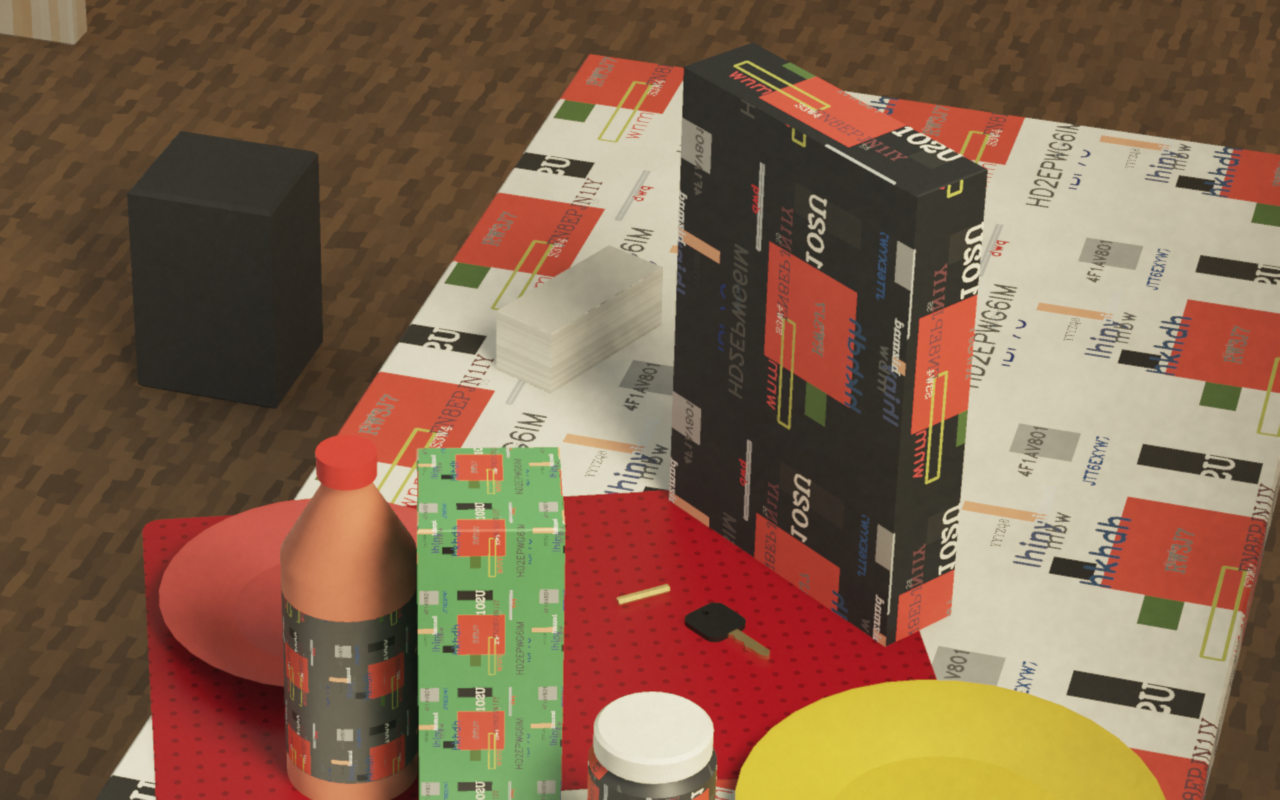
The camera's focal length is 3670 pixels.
By my estimate, the jar near (652, 750) is 1.73 m from the camera.
The depth of the block near (579, 318) is 2.21 m.
Of pixel (534, 69) and pixel (688, 741), the one nearer the lens is pixel (688, 741).
From where the picture was taken, the key near (723, 627) is about 2.00 m away.
The z-distance from the camera to pixel (187, 126) is 3.88 m.
Relative to the camera, pixel (1023, 203) sits at a depth of 2.43 m.
distance from the block near (579, 318) to the jar near (652, 750) is roughly 0.52 m
